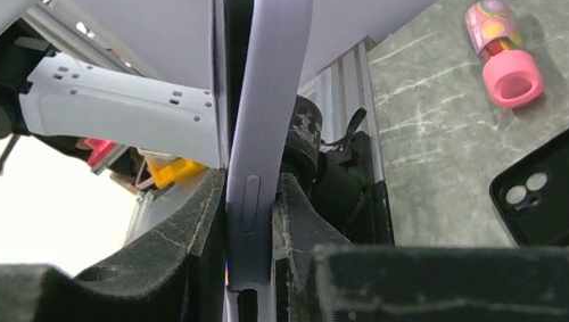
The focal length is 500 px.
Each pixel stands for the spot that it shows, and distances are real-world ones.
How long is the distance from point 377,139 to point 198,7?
0.320 m

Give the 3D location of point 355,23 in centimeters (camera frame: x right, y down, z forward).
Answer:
(10.0, -19.4, 68.5)

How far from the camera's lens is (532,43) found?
17.98 inches

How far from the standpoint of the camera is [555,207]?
0.347m

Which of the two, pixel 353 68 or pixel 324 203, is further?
pixel 353 68

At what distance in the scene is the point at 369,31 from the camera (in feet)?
2.273

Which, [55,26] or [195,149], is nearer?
[195,149]

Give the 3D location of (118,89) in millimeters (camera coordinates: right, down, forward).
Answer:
(-145, -63, 427)

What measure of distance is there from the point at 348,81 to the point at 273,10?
1.934ft

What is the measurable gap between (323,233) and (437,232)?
346mm

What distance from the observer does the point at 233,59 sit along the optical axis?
4.04 inches

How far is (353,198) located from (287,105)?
0.381 meters

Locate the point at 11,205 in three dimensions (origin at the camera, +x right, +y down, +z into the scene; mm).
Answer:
(-1426, 231, 2570)

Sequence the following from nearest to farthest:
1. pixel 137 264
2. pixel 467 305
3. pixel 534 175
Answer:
pixel 467 305 → pixel 137 264 → pixel 534 175

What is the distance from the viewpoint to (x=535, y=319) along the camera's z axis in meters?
0.033

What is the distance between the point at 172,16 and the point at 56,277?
70.2 centimetres

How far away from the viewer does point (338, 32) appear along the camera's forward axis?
0.697 m

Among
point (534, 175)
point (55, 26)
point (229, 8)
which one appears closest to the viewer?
point (229, 8)

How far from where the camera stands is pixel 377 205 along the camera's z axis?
0.485 m

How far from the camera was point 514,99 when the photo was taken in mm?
403

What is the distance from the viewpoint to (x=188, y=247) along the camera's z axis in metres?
0.087

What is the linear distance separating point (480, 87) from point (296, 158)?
0.203m

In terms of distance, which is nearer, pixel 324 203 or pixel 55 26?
pixel 324 203
